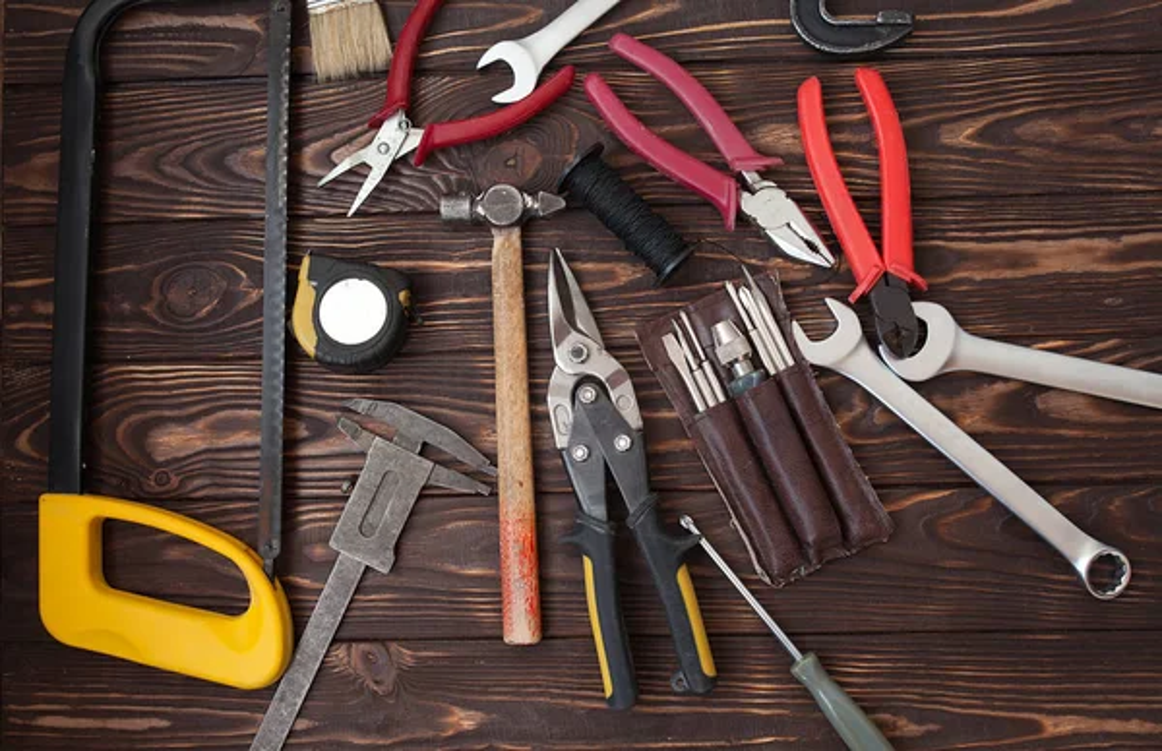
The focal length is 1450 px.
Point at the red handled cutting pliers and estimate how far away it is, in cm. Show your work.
Location: (891, 200)
Opposite edges: (856, 72), (907, 355)
Size in pixels = √((907 - 856)² + (355 - 72)²) = 288 px
True size ≈ 16.3 cm
Depth = focal length · true size / size in pixels = 1450 · 16.3 / 288 = 82.1 cm
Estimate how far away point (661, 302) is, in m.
0.842
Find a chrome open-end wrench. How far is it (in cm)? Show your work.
Location: (965, 453)
Opposite edges: (795, 326), (1124, 589)
Size in pixels = √((1124 - 795)² + (589 - 326)²) = 421 px
True size ≈ 23.7 cm
Depth = focal length · true size / size in pixels = 1450 · 23.7 / 421 = 81.6 cm
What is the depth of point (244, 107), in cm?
86.9
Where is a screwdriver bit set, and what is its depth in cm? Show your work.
Location: (765, 432)
Opposite edges: (696, 304), (831, 556)
Size in pixels = √((831 - 696)² + (556 - 304)²) = 286 px
True size ≈ 16.1 cm
Depth = focal length · true size / size in pixels = 1450 · 16.1 / 286 = 81.6 cm
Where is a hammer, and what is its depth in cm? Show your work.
Location: (510, 395)
Opposite edges: (502, 186), (521, 643)
Size in pixels = √((521 - 502)² + (643 - 186)²) = 457 px
True size ≈ 25.8 cm
Depth = focal length · true size / size in pixels = 1450 · 25.8 / 457 = 81.9 cm
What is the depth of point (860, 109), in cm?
85.6
